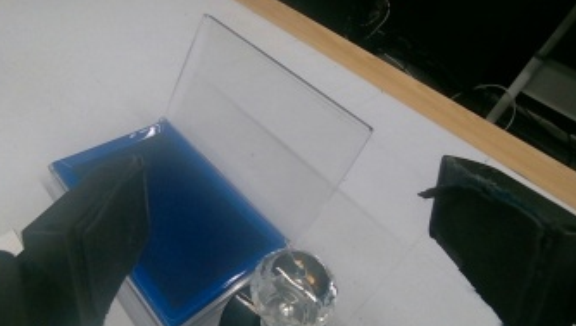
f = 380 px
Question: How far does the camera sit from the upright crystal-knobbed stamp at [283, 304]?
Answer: 13.8 cm.

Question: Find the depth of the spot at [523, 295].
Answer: 7.2 cm.

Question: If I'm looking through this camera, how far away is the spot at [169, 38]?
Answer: 38.9 cm.

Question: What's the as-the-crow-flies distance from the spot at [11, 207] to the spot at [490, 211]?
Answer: 24.9 cm.

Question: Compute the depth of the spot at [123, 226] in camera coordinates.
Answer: 7.9 cm.

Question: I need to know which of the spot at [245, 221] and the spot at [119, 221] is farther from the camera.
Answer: The spot at [245, 221].

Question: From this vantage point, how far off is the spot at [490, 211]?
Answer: 8.0 cm.

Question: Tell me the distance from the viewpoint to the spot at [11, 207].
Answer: 21.4 cm.

